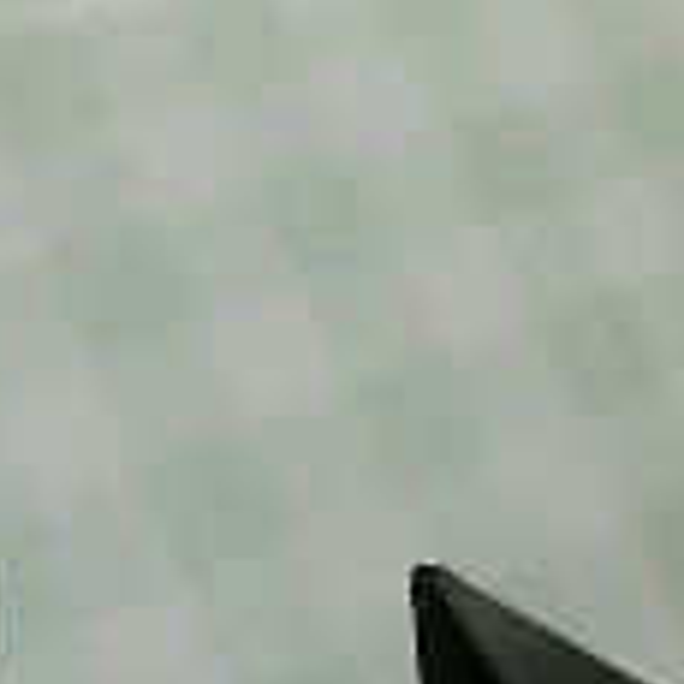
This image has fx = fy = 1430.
Question: how far away is the spot at column 591, row 151 from the camera in this shot
Report lengths in centimetres. No need to be exact.
Answer: 55 cm

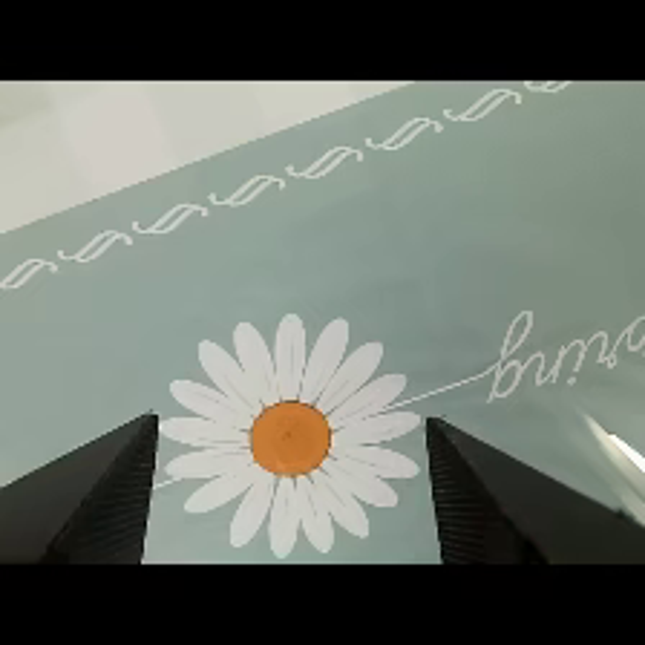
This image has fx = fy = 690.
Question: how far away is the spot at column 249, row 185 from the camera in this shot
Report lengths in centimetres. No need to be exact.
Answer: 29 cm

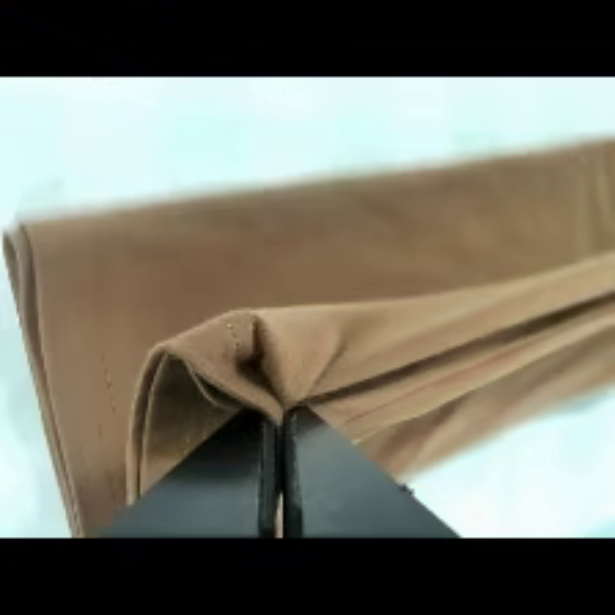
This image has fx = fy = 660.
Question: how far away is the spot at column 391, row 177 from the camera in this shot
Report lengths in centimetres. No need to be exact.
Answer: 31 cm

